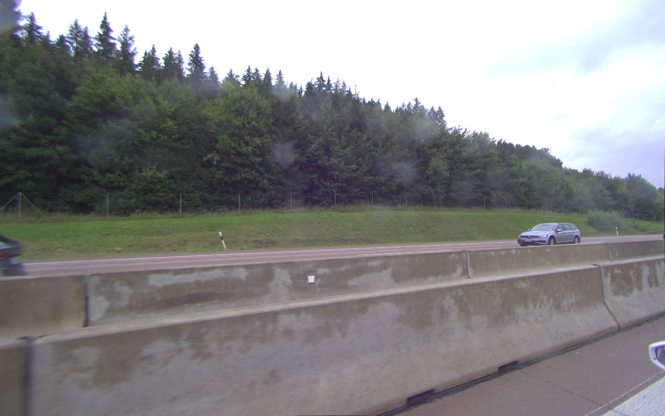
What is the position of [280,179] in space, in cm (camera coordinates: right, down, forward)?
(-570, -315, 3538)

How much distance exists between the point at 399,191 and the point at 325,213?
14.8m

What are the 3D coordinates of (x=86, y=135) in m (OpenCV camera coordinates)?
(-20.32, -5.91, 27.83)

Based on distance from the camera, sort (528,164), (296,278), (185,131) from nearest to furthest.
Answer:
(296,278) → (185,131) → (528,164)

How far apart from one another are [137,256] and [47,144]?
92.7 feet

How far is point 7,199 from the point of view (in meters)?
26.8

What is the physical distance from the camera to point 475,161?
50.4 m

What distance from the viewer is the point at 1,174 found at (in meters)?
27.6

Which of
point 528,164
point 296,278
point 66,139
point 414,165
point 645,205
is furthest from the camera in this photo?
point 645,205

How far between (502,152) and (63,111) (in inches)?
2192

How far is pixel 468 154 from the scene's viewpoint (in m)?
48.7

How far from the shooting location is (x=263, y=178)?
1329 inches

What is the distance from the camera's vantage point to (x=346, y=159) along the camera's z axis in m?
39.9

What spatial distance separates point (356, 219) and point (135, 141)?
20.9 metres

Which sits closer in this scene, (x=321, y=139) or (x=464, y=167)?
(x=321, y=139)

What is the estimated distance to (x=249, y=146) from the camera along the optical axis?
106 feet

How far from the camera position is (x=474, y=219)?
4128 cm

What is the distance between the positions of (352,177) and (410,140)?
1215 centimetres

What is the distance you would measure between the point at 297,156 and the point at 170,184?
13652 millimetres

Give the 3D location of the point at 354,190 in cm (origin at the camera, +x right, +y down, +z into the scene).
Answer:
(231, -225, 4078)

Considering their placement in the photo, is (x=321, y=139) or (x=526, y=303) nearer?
(x=526, y=303)

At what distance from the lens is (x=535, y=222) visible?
46.9 meters
